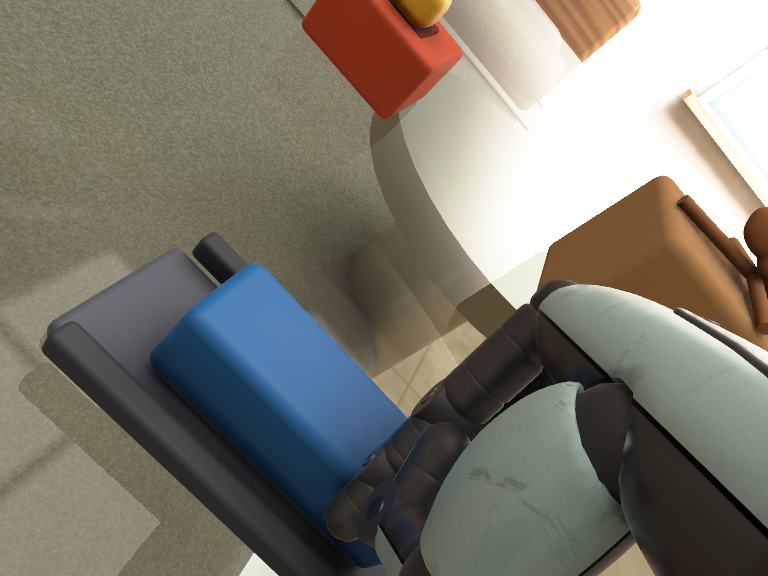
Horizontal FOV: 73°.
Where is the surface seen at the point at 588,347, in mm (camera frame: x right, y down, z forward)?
(34, 10, 86)

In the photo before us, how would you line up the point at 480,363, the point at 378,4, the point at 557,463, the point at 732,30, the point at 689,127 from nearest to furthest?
the point at 557,463 → the point at 480,363 → the point at 378,4 → the point at 732,30 → the point at 689,127

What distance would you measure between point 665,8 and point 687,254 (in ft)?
8.401

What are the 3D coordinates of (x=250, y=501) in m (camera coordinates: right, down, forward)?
(-0.035, 0.056, 0.134)

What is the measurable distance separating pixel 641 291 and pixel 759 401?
242mm

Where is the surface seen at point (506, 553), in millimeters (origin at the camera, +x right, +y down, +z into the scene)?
(17, 37, 73)

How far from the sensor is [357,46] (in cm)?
31.4

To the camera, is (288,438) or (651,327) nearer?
(651,327)

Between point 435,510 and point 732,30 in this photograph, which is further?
point 732,30

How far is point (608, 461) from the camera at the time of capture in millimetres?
70

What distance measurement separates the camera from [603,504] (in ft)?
0.225

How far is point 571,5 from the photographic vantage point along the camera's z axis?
6.603 feet

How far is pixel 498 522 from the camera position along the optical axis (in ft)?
0.241

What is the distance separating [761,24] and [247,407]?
283.0 centimetres

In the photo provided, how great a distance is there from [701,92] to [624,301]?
280.6cm

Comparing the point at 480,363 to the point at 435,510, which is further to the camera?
the point at 480,363

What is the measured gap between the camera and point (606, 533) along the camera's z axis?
0.227ft

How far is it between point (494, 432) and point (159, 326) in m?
0.112

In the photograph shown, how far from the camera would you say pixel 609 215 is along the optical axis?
1.181 ft

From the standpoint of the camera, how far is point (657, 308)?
8.9 centimetres

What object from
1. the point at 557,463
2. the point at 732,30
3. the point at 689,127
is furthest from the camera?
the point at 689,127

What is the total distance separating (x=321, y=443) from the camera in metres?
0.132

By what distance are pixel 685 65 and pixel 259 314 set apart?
2.783m
